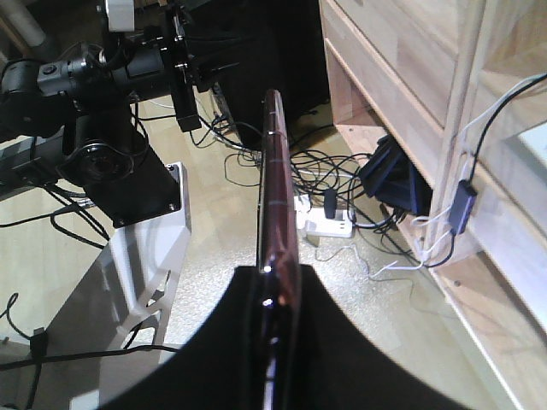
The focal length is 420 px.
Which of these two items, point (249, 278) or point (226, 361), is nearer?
point (226, 361)

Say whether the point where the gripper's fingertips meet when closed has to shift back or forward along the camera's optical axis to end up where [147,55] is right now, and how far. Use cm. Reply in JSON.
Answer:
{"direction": "forward", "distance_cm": 27.5}

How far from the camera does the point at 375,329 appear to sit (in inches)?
45.19

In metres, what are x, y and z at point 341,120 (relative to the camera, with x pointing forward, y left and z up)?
(1.450, -0.234, 0.244)

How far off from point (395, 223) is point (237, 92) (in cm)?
67.0

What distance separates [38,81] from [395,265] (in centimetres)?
107.1

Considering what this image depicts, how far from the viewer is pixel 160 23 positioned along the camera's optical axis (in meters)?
0.418

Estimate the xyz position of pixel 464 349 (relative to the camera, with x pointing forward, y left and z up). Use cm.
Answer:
(107.5, -48.3, -40.2)

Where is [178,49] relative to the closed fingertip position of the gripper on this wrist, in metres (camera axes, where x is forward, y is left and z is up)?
(0.289, 0.092, 0.167)

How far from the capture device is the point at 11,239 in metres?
1.599

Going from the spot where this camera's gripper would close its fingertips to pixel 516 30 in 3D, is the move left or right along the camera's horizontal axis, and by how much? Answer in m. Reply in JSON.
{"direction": "right", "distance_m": 0.307}

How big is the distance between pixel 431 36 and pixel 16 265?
1.531 m

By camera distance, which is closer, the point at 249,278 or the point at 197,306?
the point at 249,278

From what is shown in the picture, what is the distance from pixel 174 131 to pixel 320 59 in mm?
678

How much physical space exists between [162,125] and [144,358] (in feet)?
4.623

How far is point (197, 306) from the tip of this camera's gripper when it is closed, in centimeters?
123.1

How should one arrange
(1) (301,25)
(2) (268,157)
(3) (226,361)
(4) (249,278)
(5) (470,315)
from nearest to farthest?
1. (3) (226,361)
2. (4) (249,278)
3. (2) (268,157)
4. (5) (470,315)
5. (1) (301,25)

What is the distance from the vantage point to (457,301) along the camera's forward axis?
1038 millimetres

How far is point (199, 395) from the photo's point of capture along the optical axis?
6.1 centimetres

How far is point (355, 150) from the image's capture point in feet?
4.486

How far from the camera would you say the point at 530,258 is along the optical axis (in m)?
0.628

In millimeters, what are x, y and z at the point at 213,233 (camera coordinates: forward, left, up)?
(1427, 203, -144)

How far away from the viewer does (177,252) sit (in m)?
0.606

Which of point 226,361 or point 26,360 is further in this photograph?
point 26,360

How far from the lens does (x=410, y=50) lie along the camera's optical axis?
2.399 feet

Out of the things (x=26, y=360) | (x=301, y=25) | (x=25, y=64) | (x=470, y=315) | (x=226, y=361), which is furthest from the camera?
(x=301, y=25)
